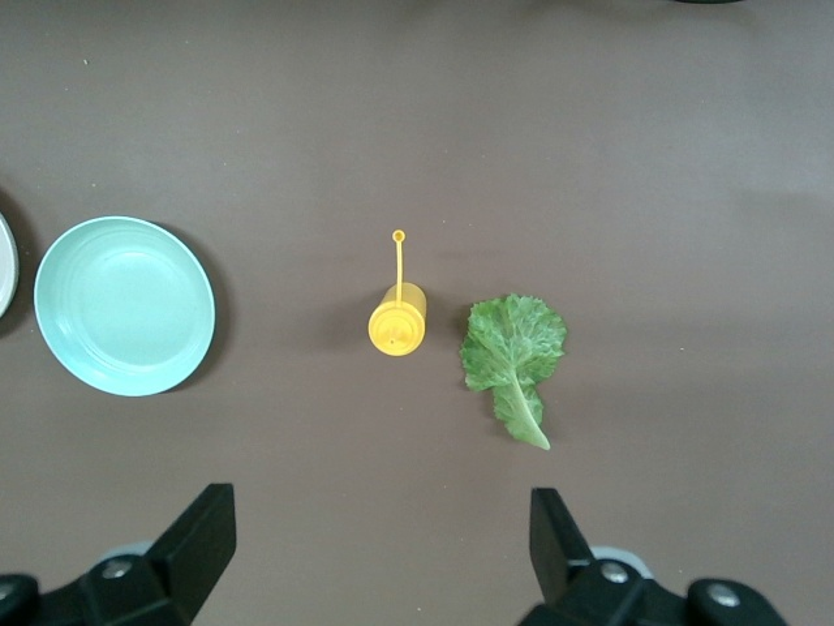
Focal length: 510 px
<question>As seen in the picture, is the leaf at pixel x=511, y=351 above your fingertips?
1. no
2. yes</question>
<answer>2</answer>
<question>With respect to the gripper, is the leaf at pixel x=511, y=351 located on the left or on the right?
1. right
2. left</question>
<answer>1</answer>
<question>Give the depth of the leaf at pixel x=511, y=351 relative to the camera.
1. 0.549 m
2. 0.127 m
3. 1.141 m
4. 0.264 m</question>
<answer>1</answer>
